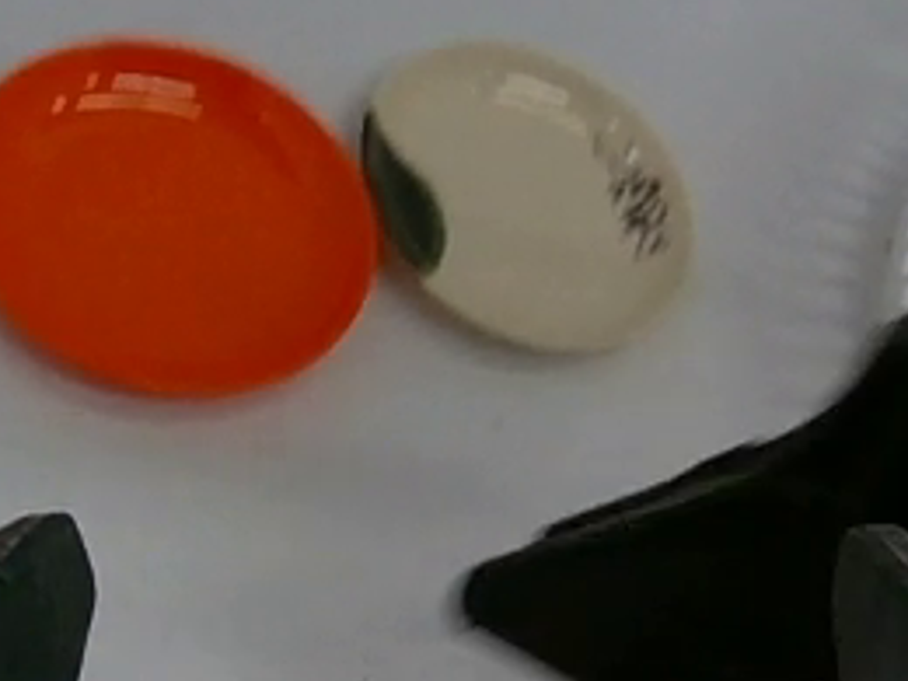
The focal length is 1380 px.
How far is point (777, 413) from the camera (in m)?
0.563
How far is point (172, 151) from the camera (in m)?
0.495
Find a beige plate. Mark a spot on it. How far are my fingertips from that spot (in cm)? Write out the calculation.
Where the fingertips would meet: at (455, 551), depth: about 14.9 cm
Beige plate: at (525, 190), depth: about 55.8 cm
Ahead = object depth - fingertip depth = 55.8 - 14.9 = 40.9 cm
Right of the fingertips: about 1.4 cm
Down from the fingertips: about -10.1 cm
Straight-line distance = sqrt(ahead^2 + right^2 + down^2) = sqrt(40.9^2 + 1.4^2 + (-10.1)^2) = 42.2 cm
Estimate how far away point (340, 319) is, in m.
0.481
